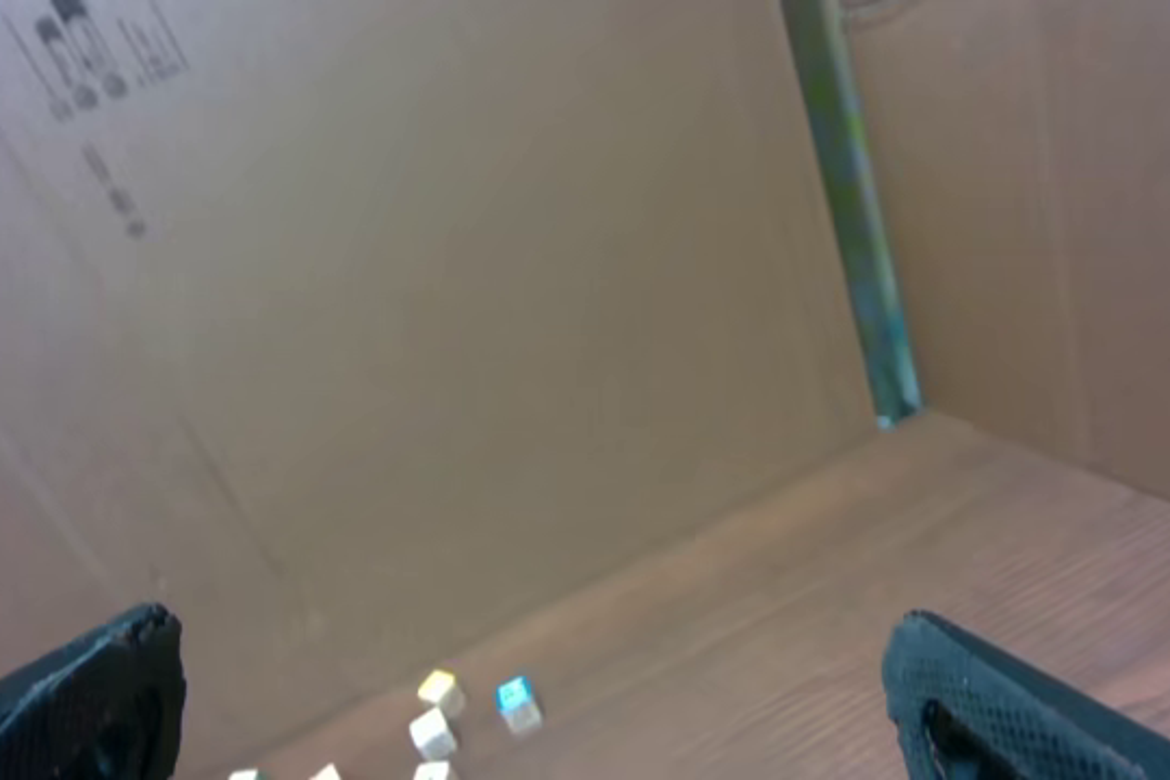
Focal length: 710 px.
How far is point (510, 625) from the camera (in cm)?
77.5
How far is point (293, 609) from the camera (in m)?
0.71
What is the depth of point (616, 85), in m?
0.64
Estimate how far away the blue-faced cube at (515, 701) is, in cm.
62.6
